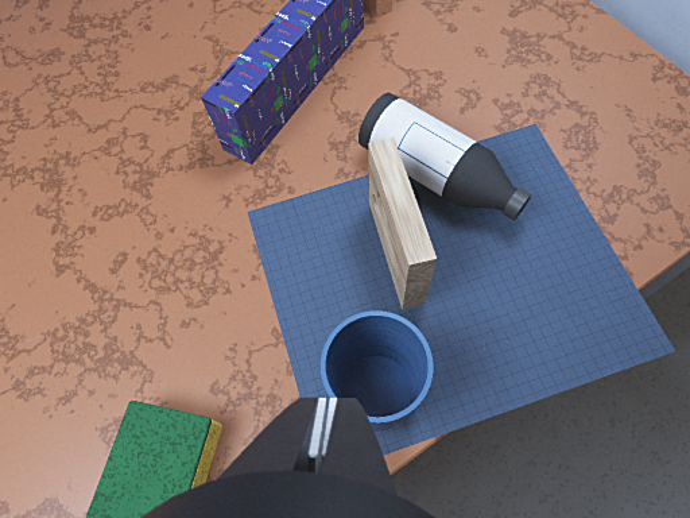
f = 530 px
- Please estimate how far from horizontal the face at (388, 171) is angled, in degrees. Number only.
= 0
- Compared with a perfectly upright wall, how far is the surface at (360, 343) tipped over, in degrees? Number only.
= 4
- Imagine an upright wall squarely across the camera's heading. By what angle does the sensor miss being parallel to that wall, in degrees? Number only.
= 65
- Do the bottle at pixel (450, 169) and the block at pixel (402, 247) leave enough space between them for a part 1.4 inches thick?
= Nope
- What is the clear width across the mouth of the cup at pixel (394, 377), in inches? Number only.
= 3.0
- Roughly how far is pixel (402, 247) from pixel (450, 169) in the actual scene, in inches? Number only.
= 5.1
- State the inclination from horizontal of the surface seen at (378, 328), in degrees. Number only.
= 87
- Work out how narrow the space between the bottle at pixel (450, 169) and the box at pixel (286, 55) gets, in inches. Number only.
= 3.9
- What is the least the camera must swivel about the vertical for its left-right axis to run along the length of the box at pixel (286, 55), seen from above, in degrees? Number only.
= 58
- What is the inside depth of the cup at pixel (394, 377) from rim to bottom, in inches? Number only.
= 3.9
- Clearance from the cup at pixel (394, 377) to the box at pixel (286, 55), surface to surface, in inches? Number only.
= 9.7
